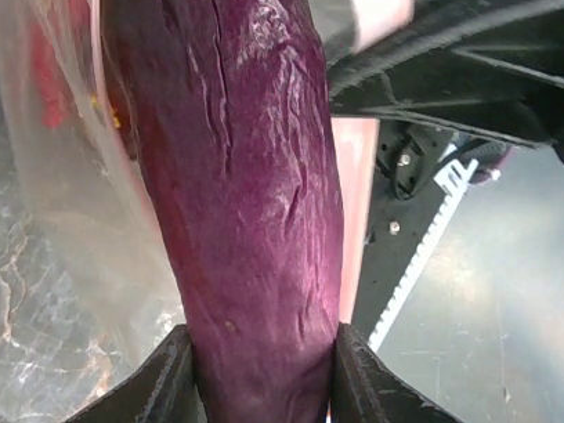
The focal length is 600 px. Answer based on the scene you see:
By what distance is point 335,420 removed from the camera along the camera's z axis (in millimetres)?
121

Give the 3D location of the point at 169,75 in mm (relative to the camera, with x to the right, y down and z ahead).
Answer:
(-21, -25, 114)

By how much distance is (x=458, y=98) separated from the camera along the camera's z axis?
17.1cm

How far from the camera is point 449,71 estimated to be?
15.9cm

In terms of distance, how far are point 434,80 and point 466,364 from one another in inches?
17.31

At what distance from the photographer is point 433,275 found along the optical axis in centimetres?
51.8

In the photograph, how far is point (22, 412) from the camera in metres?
0.329

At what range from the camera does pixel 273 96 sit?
11.4cm

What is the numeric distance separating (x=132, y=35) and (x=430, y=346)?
456 millimetres

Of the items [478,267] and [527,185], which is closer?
[478,267]

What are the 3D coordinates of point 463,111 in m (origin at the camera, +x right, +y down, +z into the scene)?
(0.052, -0.028, 0.174)

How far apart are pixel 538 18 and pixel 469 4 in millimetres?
22

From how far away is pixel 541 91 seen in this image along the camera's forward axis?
17.5cm

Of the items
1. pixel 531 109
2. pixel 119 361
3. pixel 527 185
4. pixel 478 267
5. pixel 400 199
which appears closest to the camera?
pixel 531 109

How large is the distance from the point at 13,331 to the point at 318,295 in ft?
0.867

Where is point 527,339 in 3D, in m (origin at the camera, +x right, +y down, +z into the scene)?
(0.246, 0.129, 0.595)

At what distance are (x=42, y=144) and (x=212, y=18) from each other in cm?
25.8

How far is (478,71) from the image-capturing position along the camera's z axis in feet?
0.530

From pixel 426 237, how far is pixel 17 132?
330mm

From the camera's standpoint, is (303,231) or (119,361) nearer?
(303,231)

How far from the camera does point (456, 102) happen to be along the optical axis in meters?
0.172

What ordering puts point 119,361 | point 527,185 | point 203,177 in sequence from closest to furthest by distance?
point 203,177 → point 119,361 → point 527,185

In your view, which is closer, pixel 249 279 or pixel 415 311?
pixel 249 279
